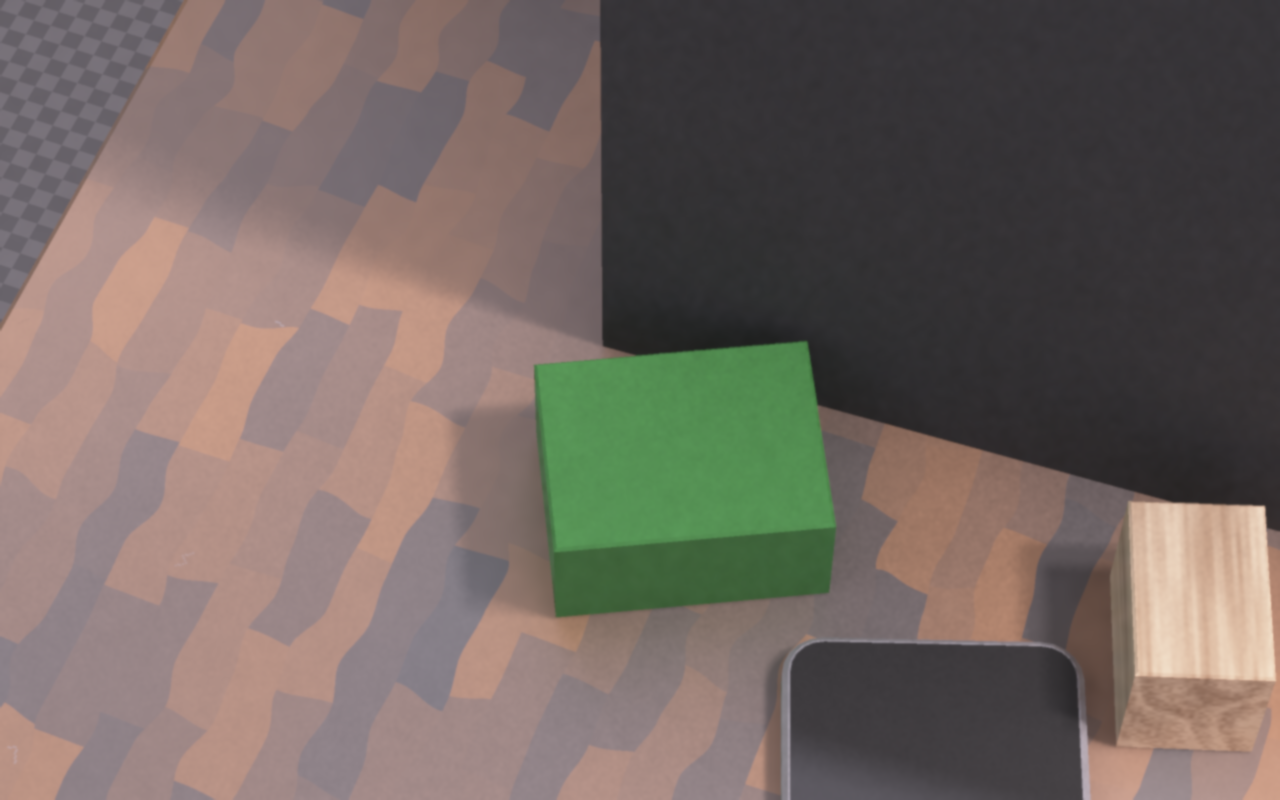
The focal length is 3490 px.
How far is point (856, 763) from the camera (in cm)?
85.9
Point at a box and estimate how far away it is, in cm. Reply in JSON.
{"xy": [683, 479], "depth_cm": 87.1}
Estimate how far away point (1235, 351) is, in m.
0.845
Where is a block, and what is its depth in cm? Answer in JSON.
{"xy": [1191, 626], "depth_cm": 84.4}
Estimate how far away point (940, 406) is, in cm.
90.6
